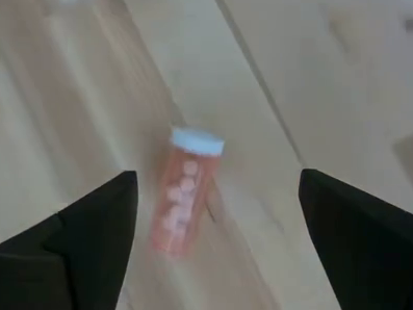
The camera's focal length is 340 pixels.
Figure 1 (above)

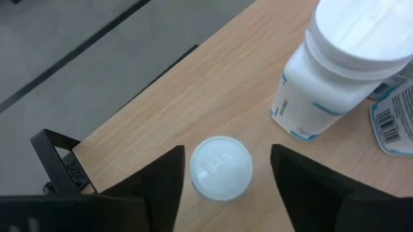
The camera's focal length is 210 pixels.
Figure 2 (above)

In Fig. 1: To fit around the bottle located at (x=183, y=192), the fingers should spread 0.028 m.
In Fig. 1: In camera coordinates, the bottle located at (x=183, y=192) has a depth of 0.185 m.
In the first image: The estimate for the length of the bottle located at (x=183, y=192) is 0.071 m.
